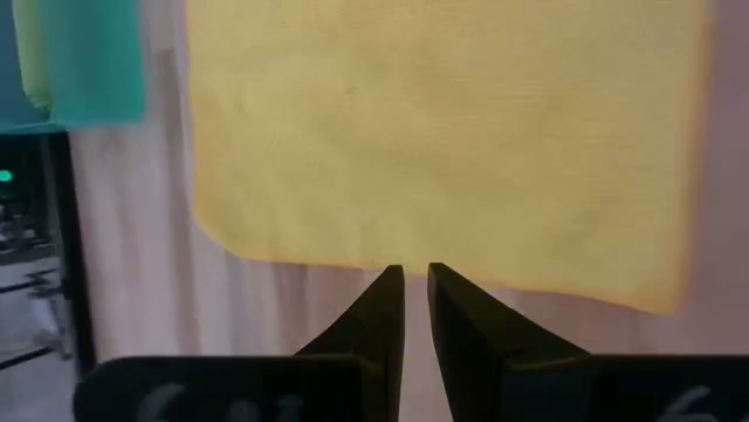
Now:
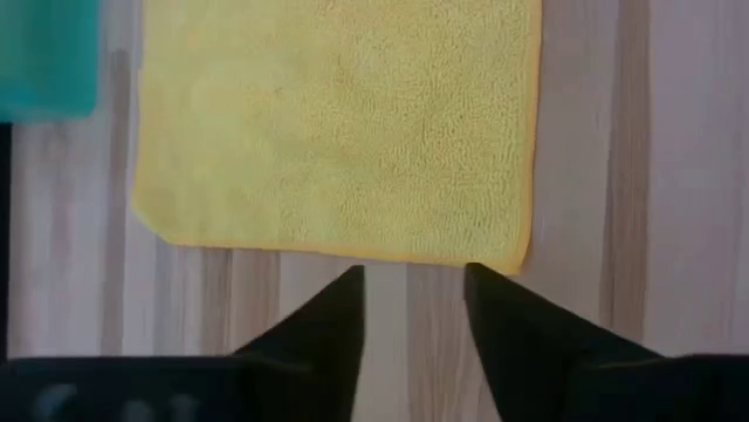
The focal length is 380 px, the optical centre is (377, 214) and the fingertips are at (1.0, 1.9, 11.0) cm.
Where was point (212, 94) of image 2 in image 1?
[271, 96]
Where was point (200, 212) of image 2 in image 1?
[269, 226]
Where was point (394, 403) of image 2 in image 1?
out of view
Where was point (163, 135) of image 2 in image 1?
[220, 142]
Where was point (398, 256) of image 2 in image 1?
[508, 280]
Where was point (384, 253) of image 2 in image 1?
[491, 276]
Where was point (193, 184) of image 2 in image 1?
[259, 196]
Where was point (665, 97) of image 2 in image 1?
out of view
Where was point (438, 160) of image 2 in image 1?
[559, 169]
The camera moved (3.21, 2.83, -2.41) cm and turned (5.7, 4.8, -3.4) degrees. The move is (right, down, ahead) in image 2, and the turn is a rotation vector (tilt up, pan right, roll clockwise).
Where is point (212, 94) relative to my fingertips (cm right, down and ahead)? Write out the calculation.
In image 1: (271, 96)
Lens distortion: small
Without the rotation = (271, 96) rotated by (-5.7, -4.8, 3.4) degrees = (245, 127)
Shift in x = 245 - 212 = 33 px
Pixels from centre = 245 - 377 = -132 px
Depth = (focal length * move right - pixels from centre * move ahead) / shift = (380 * 3.21 - (-132) * (-2.41)) / 33 = (1219.8 - 318.12) / 33 = 901.68 / 33 = 27.3 cm
Right of the camera ≈ -12.0 cm
Down from the camera ≈ -8.7 cm
From the fingertips = (right, down, depth) - fingertips = (-12.0, -8.7, 27.3) - (1.0, 1.9, 11.0) = (-13.0, -10.6, 16.3) cm
If I closed now, would that point be between the fingertips? no
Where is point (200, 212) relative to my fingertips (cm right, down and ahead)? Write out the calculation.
In image 1: (269, 226)
Lens distortion: small
Without the rotation = (269, 226) rotated by (-5.7, -4.8, 3.4) degrees = (231, 257)
Shift in y = 257 - 212 = 45 px
Pixels from centre = 257 - 214 = 43 px
Depth = (focal length * move down - pixels from centre * move ahead) / shift = (380 * 2.83 - 43 * (-2.41)) / 45 = (1075.4 - (-103.63)) / 45 = 1179.03 / 45 = 26.2 cm
Right of the camera = (x - centre x) * depth / focal length = (200 - 377) * 26.2 / 380 = -12.2 cm
Down from the camera = (y - centre y) * depth / focal length = (212 - 214) * 26.2 / 380 = -0.1 cm
From the fingertips = (right, down, depth) - fingertips = (-12.2, -0.1, 26.2) - (1.0, 1.9, 11.0) = (-13.2, -2.0, 15.2) cm
If I closed now, would that point be between the fingertips? no
